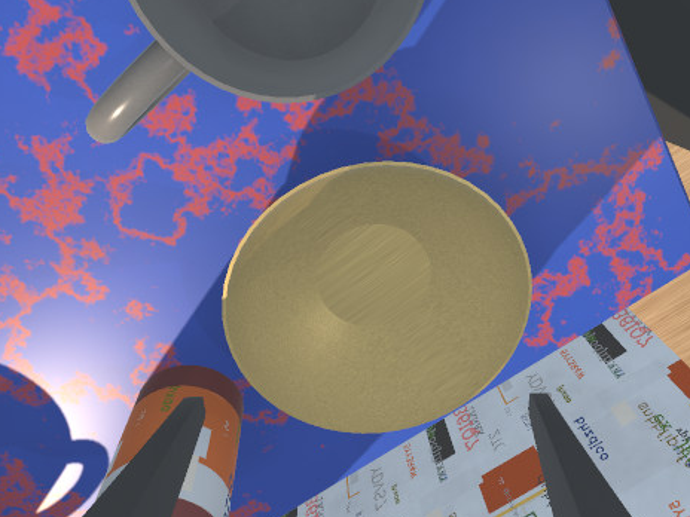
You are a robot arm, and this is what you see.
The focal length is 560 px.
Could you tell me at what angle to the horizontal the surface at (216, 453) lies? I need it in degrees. about 90 deg
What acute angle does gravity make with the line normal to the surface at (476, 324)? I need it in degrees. about 40 deg
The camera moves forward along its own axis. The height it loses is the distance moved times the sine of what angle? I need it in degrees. about 65 deg
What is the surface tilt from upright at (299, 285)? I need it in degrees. about 59 deg
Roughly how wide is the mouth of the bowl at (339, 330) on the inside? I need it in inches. about 5 inches
